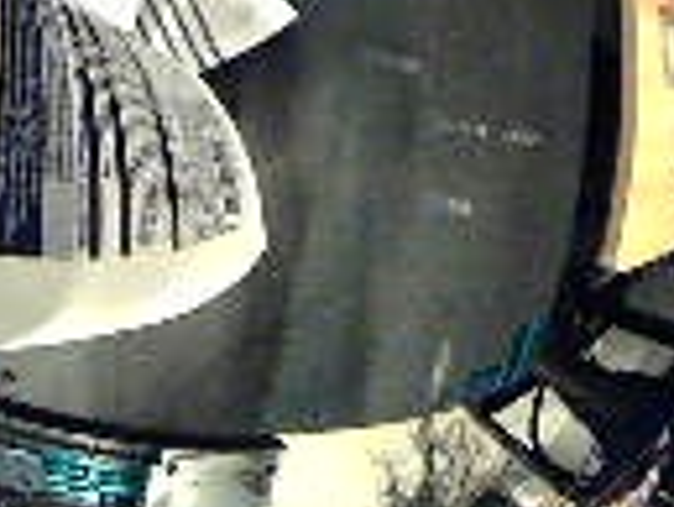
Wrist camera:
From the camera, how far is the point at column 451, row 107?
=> About 308 mm
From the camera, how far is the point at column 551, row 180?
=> About 386 mm
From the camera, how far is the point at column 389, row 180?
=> About 307 mm
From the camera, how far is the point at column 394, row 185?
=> About 310 mm
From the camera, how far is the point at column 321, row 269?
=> About 312 mm
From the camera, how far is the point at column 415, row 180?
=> About 316 mm
